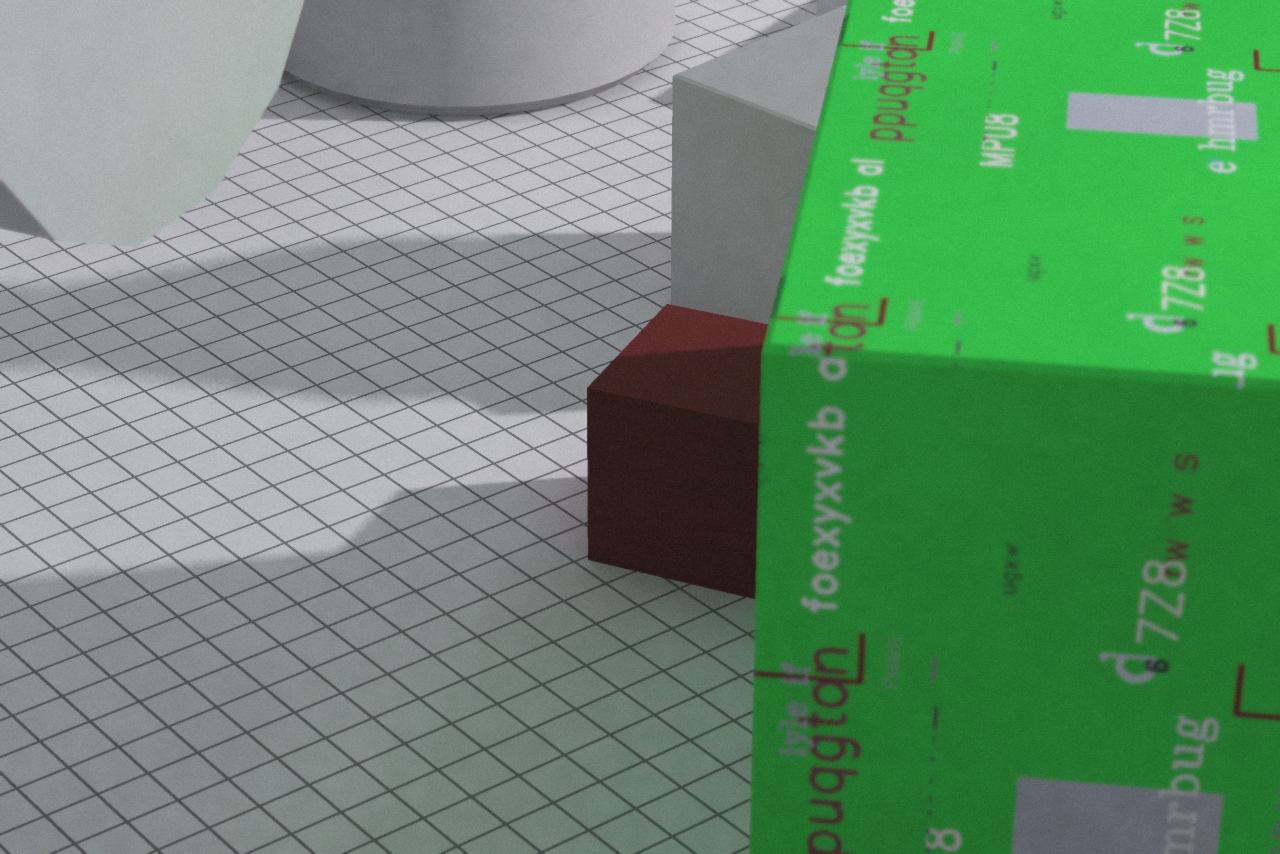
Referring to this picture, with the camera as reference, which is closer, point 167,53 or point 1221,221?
point 1221,221

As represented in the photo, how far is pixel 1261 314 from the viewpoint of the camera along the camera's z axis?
326 millimetres

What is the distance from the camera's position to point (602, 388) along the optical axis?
0.555 m

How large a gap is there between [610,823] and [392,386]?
15.1 centimetres

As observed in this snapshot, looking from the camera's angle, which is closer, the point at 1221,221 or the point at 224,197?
the point at 1221,221

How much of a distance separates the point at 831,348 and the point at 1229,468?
0.042 metres

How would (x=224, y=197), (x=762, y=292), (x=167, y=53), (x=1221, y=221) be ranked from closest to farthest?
1. (x=1221, y=221)
2. (x=167, y=53)
3. (x=762, y=292)
4. (x=224, y=197)

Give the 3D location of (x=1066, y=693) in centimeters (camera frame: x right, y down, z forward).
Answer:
(4.5, 2.8, 33.4)

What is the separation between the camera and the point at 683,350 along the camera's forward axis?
22.35 inches

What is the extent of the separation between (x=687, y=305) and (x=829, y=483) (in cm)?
33.1

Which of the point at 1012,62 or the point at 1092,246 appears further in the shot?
the point at 1012,62

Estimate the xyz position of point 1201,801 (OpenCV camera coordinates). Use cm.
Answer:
(6.0, 4.0, 33.8)

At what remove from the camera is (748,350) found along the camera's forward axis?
1.863 feet

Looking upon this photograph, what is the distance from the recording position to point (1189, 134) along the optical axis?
36.5 cm

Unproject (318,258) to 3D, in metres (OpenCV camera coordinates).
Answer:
(-0.069, -0.036, 0.680)

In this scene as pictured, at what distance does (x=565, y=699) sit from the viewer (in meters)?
0.534

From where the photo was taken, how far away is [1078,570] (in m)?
0.327

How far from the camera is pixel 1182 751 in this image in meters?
0.336

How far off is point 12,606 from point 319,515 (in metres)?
0.060

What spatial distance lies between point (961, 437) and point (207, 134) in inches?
4.41

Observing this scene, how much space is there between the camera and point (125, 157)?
36.8cm

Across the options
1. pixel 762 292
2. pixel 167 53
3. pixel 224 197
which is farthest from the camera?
pixel 224 197
